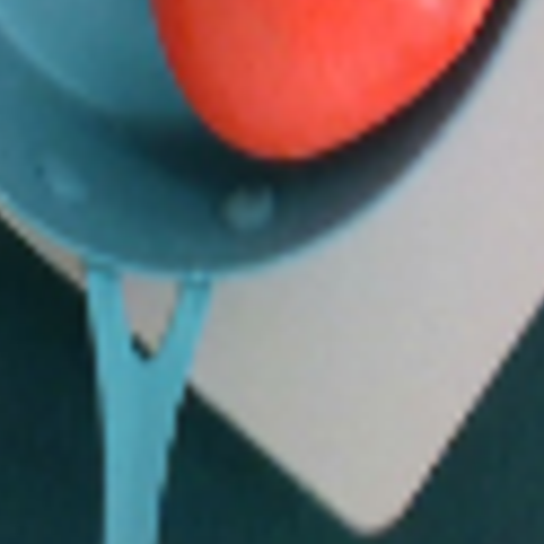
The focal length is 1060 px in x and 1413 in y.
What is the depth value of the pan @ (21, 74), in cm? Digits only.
21.6
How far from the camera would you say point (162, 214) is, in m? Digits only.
0.209
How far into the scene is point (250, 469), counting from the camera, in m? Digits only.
0.273
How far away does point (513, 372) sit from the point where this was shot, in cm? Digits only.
27.7
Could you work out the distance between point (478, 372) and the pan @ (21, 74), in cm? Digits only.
11.8
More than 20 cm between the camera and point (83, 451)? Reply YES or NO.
YES
